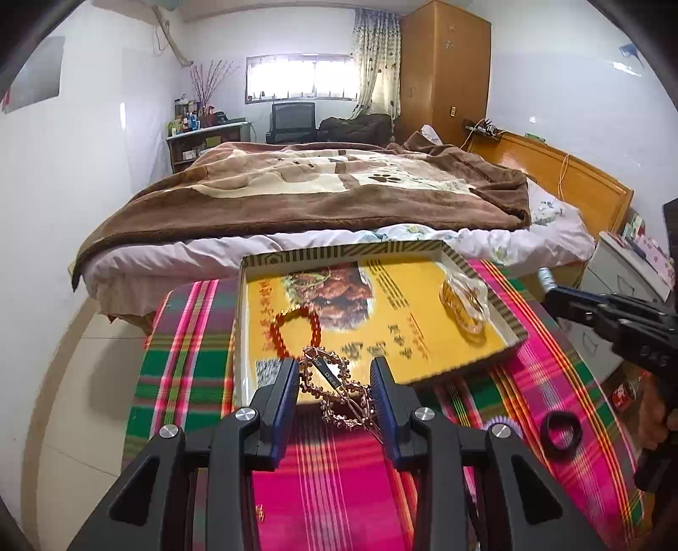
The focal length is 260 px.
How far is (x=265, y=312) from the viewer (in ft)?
1.027

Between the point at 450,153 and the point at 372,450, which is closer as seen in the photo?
the point at 372,450

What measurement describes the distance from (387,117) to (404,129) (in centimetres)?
21.3

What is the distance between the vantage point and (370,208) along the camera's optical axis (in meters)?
0.702

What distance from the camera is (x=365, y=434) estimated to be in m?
0.205

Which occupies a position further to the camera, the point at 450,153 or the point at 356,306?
the point at 450,153

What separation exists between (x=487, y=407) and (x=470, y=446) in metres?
0.208

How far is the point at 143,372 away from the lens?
0.230m

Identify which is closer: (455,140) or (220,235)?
(220,235)

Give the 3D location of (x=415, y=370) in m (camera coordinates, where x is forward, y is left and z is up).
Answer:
(0.255, -0.083, -0.077)

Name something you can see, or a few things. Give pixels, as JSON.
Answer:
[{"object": "black ring", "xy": [562, 432]}, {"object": "beaded rose-gold bracelet", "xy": [335, 390]}]

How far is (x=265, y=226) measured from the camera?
0.575 metres

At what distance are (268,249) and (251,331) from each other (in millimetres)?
293

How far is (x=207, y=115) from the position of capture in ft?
6.009

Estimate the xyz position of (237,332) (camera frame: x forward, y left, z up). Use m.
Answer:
(0.252, 0.100, -0.036)

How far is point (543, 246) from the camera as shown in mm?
669

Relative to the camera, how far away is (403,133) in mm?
2099

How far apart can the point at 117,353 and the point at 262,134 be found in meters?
2.322
